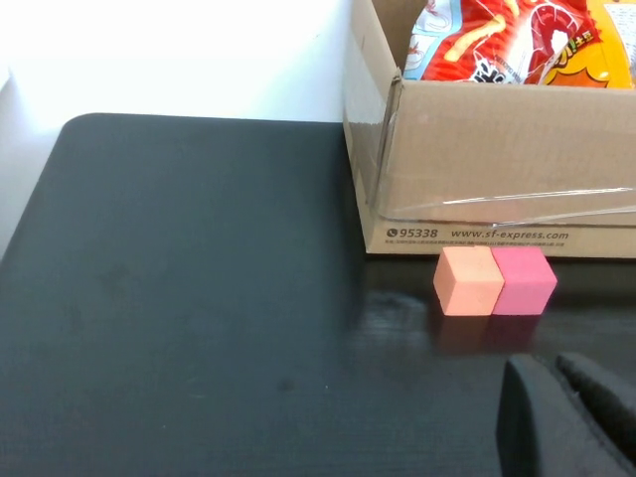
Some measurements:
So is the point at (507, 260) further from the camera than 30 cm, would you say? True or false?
true

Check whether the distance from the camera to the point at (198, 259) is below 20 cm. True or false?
false

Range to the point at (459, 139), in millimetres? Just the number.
403

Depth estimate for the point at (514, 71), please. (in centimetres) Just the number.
42.1

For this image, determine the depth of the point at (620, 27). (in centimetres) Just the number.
49.3

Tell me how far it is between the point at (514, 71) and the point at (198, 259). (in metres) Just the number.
0.268

